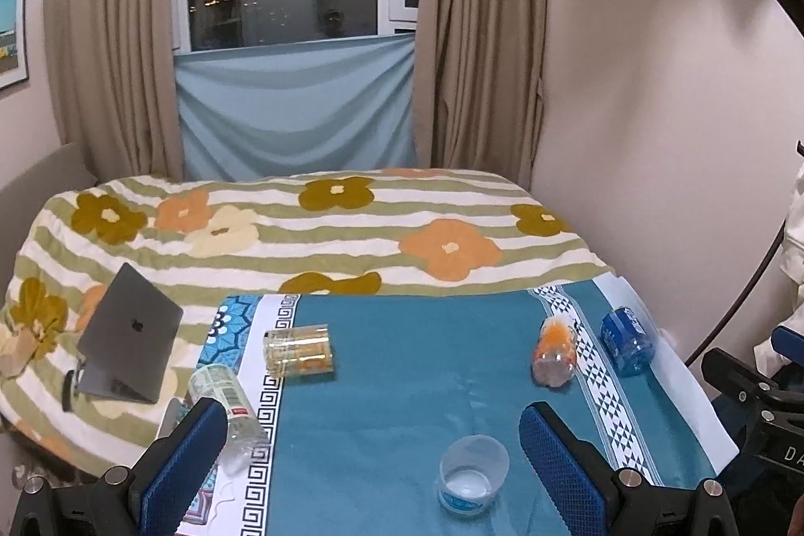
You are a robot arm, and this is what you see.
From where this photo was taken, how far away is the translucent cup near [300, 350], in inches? 15.4 inches
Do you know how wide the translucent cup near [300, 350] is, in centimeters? 8.0 centimeters
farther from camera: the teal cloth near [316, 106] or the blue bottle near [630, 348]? the teal cloth
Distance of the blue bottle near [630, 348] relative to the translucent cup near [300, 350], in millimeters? 441 millimeters
